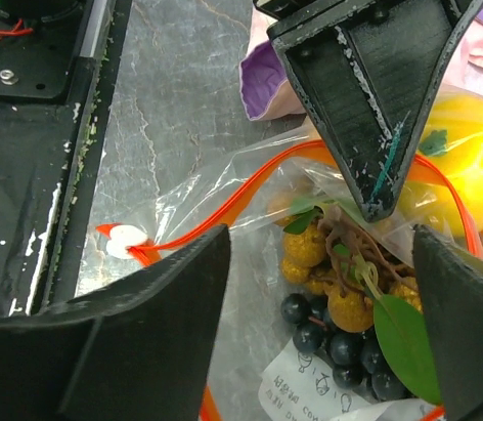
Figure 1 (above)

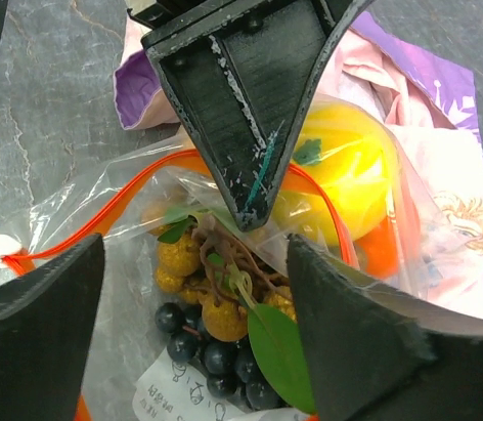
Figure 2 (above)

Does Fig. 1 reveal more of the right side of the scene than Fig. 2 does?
no
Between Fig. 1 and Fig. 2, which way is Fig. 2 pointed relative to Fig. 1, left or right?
right
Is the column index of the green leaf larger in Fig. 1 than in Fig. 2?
yes
